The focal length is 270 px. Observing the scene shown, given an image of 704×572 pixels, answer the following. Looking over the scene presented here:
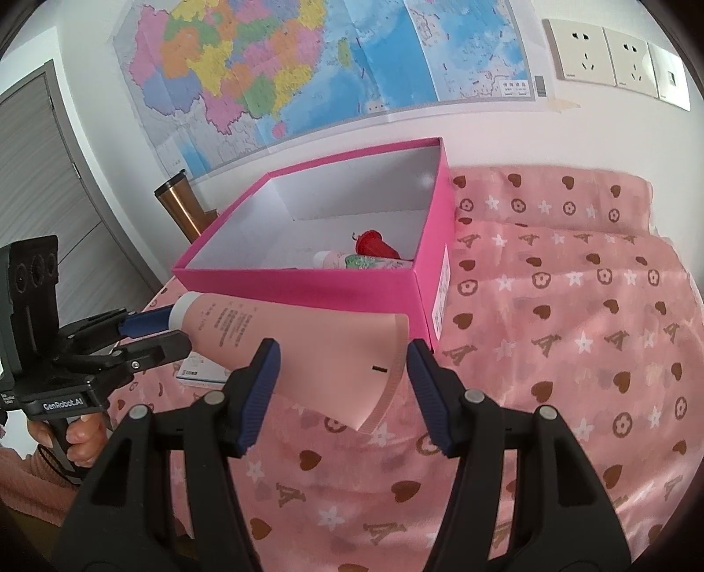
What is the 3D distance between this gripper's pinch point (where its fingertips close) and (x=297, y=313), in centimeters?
3.3

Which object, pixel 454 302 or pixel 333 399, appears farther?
pixel 454 302

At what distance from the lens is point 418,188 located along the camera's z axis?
1.150ft

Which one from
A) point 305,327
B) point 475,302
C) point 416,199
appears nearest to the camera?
point 305,327

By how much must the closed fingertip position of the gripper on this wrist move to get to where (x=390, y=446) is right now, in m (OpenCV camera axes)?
(0.034, 0.085, 0.035)

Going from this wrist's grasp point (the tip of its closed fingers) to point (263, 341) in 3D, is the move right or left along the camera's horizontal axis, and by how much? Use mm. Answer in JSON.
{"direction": "left", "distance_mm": 34}

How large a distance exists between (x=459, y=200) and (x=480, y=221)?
5.3 centimetres

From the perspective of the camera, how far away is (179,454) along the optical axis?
7.83 inches

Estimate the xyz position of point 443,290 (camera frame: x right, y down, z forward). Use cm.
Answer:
(8.9, 1.2, 22.4)

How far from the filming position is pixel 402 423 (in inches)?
6.88

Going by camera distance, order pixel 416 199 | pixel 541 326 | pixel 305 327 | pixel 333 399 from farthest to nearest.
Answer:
pixel 416 199
pixel 541 326
pixel 305 327
pixel 333 399

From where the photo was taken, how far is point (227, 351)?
142 millimetres

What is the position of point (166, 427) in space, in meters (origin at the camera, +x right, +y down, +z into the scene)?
(-0.053, 0.046, 0.060)

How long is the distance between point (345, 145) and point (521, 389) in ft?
1.302

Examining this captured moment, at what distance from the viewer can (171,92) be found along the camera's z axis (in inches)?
17.08

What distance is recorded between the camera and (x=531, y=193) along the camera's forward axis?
276 mm

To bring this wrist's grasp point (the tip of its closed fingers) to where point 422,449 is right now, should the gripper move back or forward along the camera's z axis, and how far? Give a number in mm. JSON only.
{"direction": "forward", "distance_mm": 25}

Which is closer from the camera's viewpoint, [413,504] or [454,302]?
[413,504]

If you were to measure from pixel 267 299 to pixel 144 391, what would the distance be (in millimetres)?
266

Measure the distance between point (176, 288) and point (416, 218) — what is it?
1.535ft

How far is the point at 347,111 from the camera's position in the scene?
35.0 centimetres

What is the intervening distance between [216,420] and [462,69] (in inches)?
15.35

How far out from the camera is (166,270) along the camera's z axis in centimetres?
126.7

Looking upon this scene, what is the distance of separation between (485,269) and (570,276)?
0.314 feet

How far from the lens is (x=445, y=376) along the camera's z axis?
8.5 centimetres

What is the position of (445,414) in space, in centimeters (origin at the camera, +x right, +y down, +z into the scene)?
(3.1, 4.1, 6.8)
